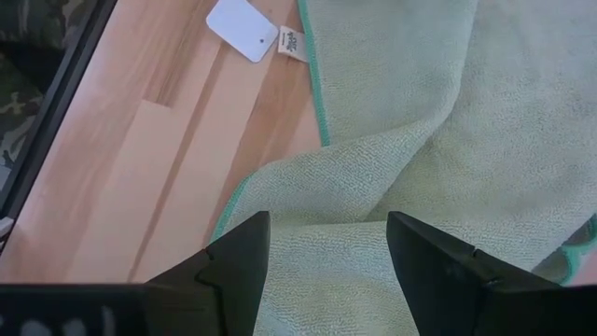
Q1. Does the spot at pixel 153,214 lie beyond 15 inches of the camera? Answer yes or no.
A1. No.

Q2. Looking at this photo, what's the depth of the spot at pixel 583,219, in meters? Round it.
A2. 0.22

